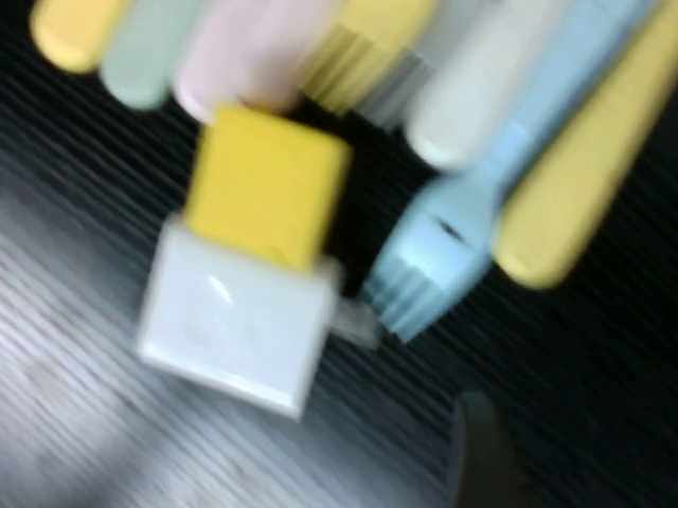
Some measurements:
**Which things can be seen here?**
Several pastel utensils including forks, a yellow block, a white block and a dark shape at the bottom edge.

**Distance from the surface at 464,215 to the surface at 484,110? (in cm) Use a full sentence.**
Taking depth into account, the surface at 484,110 and the surface at 464,215 are 3.3 cm apart.

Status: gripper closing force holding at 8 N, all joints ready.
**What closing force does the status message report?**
8 N

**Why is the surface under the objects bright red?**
It isn't red; it's dark, nearly black.

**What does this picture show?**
A blurry close-up shows pastel-coloured utensils, a blue fork among them, beside a yellow block and a white block on a dark, ridged surface.

**Now determine: the surface at 128,361 or the yellow cube located at 266,185, which is farther from the camera? Use a full sentence.**
As for the surface at 128,361 and the yellow cube located at 266,185, the farther away is the surface at 128,361.

**Next, the distance between the yellow cube located at 266,185 and the surface at 239,170. (in cm) Use a full sentence.**
The real-world distance between the yellow cube located at 266,185 and the surface at 239,170 is approximately 0.9 cm.

